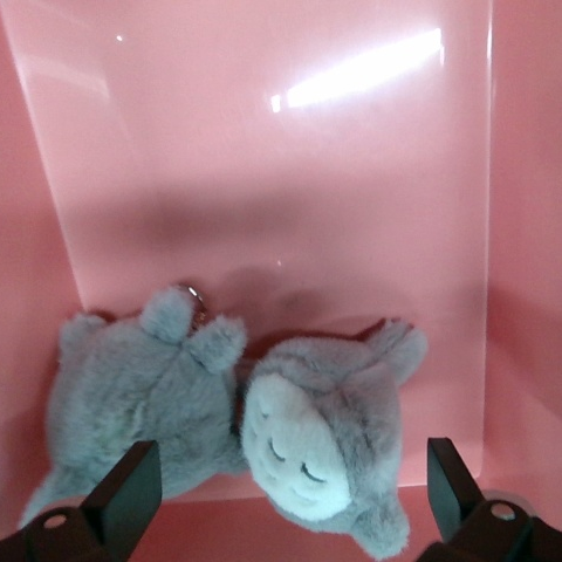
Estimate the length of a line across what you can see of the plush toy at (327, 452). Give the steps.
Real size: about 8.7 cm
Edges: (319, 530), (339, 339)
Size in pixels = sqrt((339 - 319)^2 + (530 - 339)^2) = 192 px
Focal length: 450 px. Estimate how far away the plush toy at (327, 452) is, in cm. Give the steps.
Distance = focal length * real size / size in pixels = 450 * 8.7 / 192 = 20.4 cm
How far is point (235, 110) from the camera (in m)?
0.213
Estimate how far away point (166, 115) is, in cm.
21.3
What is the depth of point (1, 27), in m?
0.202
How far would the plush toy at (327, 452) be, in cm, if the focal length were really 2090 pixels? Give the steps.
Distance = focal length * real size / size in pixels = 2090 * 8.7 / 192 = 94.7 cm
